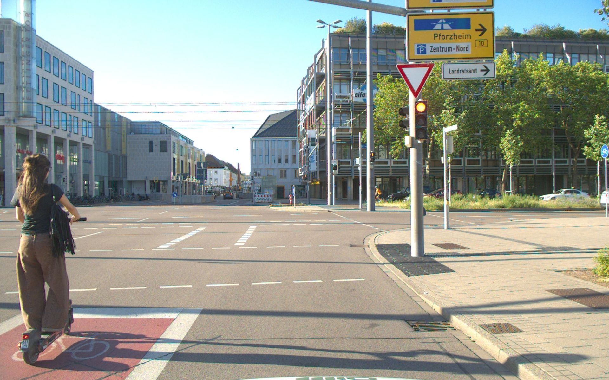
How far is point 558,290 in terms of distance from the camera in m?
7.19

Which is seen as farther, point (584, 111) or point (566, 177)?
point (566, 177)

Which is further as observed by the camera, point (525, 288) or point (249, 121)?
point (249, 121)

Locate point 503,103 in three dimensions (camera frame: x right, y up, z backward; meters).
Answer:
(21.99, 9.07, -58.03)

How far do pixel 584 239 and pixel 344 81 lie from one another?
55.9m

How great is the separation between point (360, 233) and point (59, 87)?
226 feet

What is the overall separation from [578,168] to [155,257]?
71116 mm

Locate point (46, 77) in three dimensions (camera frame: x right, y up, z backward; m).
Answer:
(-35.39, 14.06, -69.02)

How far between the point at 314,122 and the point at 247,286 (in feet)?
197

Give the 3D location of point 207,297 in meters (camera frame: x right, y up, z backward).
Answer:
(-1.42, -1.47, -7.11)

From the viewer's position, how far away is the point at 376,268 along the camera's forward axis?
9673mm

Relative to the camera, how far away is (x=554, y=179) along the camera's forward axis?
72.2 m

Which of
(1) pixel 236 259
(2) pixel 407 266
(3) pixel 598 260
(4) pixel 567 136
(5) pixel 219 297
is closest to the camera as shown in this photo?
(5) pixel 219 297

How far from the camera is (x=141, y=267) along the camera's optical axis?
380 inches

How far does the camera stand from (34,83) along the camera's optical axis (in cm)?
6163

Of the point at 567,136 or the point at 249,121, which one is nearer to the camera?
the point at 249,121

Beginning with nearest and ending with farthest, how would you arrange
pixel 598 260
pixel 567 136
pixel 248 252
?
pixel 598 260 → pixel 248 252 → pixel 567 136

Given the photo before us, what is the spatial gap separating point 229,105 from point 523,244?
24598mm

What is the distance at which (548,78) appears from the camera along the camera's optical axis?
55411 millimetres

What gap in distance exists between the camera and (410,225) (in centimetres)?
2013

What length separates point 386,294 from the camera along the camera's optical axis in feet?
24.2

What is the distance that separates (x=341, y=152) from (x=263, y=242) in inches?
2108

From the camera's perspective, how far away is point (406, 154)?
68022mm
